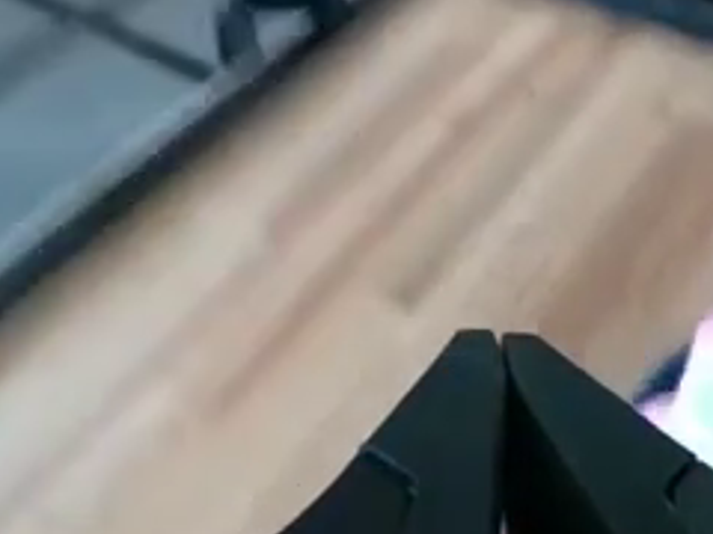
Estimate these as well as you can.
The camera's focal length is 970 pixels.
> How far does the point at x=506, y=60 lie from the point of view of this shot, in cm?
69.0
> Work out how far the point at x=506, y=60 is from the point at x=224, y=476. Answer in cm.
37.5
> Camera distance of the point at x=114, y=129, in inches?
78.0
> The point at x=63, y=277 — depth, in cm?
56.0
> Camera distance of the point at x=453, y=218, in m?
0.582
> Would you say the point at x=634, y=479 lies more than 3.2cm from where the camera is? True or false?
true
